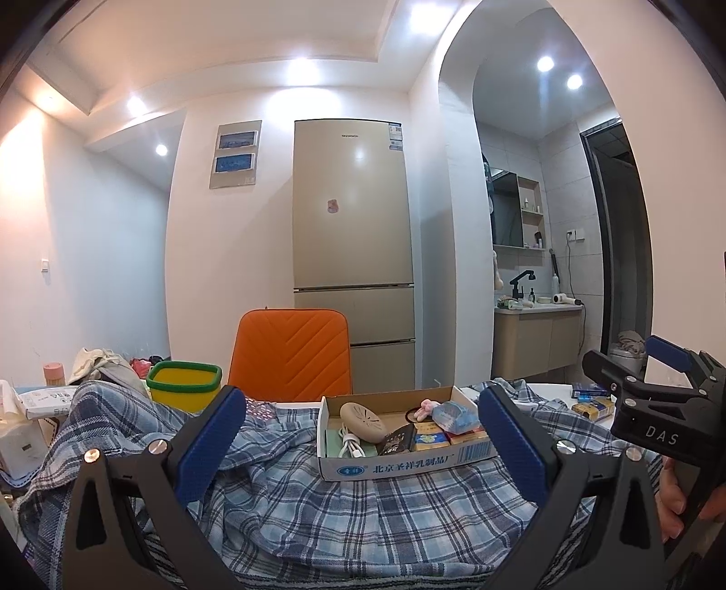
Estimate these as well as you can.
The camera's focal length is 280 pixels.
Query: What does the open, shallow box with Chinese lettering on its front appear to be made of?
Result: Cardboard.
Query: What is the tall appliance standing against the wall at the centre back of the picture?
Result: A refrigerator.
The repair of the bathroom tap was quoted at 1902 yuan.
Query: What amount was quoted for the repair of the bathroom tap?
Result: The repair was quoted at 1902 yuan.
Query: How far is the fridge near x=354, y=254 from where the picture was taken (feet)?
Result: Approximately 4 ft.
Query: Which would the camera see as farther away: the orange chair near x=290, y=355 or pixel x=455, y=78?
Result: Pixel x=455, y=78.
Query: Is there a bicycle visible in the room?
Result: No, there is not.
